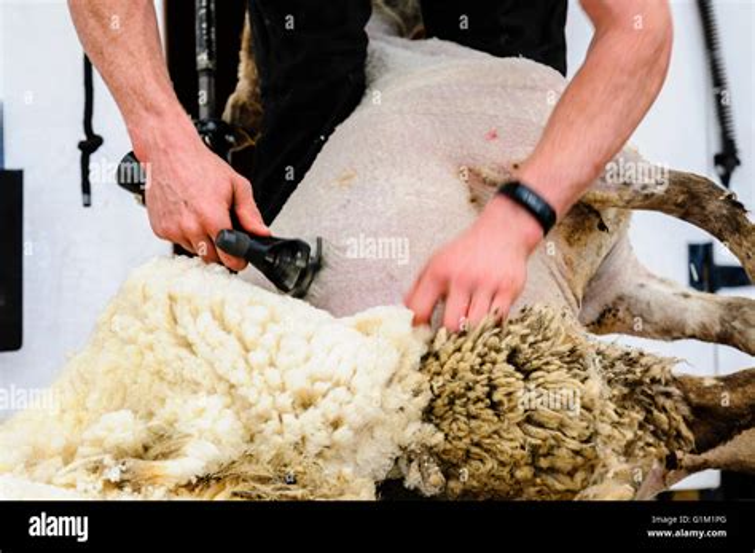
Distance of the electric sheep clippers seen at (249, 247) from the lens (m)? About 1.722 m.
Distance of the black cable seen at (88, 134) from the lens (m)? About 2.264 m.
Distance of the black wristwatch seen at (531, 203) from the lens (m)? About 1.752 m.
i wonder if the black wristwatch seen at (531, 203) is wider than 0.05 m No.
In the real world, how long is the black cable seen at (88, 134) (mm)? About 218 mm.
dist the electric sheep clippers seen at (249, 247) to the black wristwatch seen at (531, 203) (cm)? About 32.1 cm.
